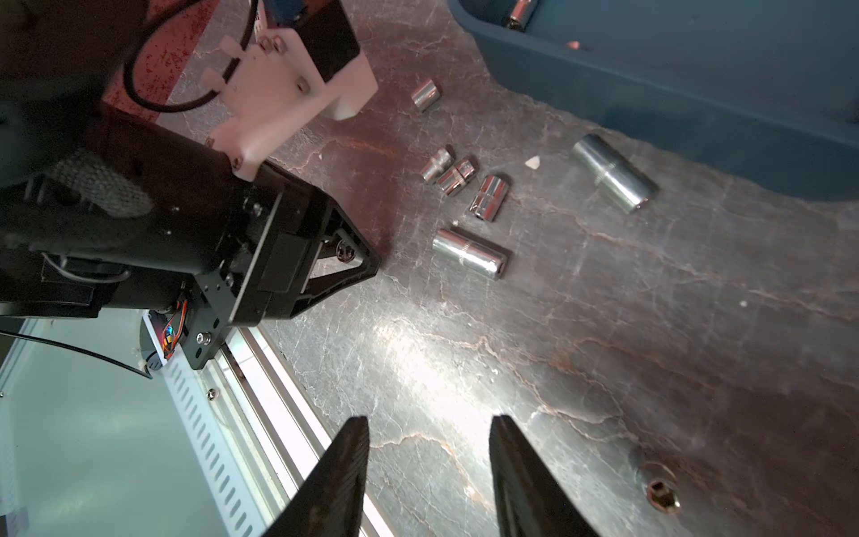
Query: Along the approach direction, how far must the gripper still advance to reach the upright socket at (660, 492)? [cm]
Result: The along-axis distance from the fingertips to the upright socket at (660, 492) works out to 1.2 cm.
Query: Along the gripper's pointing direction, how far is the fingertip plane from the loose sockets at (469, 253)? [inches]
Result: Depth-wise, along the approach, the loose sockets at (469, 253) lies in front of the fingers by 4.4 in.
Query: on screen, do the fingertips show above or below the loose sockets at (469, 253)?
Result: The fingertips appear below the loose sockets at (469, 253) in the camera image.
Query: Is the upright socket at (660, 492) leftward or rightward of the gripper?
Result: To center on the upright socket at (660, 492), the arm must translate right.
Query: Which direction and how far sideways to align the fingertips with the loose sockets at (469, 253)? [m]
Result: The horizontal offset in the image from the tool tip to the loose sockets at (469, 253) is 0.028 m to the right.
